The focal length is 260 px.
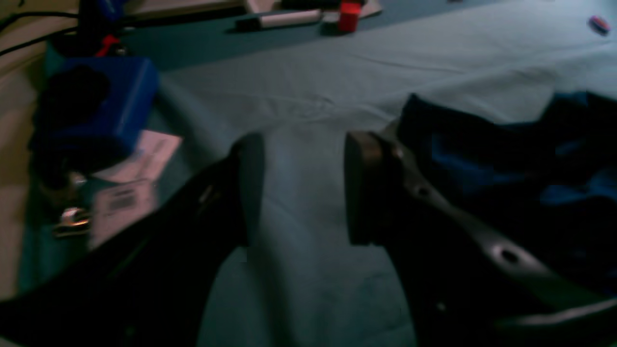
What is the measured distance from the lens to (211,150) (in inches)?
11.55

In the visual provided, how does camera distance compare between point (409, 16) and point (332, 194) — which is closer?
point (332, 194)

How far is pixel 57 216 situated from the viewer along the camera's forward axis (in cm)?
24.4

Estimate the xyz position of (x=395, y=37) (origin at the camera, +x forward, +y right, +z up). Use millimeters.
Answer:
(425, 133, 226)

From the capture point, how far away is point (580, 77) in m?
0.389

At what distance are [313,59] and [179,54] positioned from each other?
19.9cm

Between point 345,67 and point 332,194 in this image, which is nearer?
point 332,194

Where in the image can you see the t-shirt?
[505,159]

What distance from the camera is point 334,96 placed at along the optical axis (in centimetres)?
34.8

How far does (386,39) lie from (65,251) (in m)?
0.485

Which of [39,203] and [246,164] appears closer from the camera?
[246,164]

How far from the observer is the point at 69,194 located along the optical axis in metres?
0.245

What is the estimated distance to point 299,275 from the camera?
227mm

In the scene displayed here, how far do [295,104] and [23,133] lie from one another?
0.323 meters

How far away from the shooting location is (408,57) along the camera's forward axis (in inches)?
15.69

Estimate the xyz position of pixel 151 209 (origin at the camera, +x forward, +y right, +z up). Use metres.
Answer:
(0.243, -0.151, -0.031)

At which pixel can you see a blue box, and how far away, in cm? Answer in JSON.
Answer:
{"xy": [103, 103], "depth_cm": 27.3}

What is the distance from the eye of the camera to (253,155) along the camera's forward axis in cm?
10.5

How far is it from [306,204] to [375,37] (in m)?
0.316
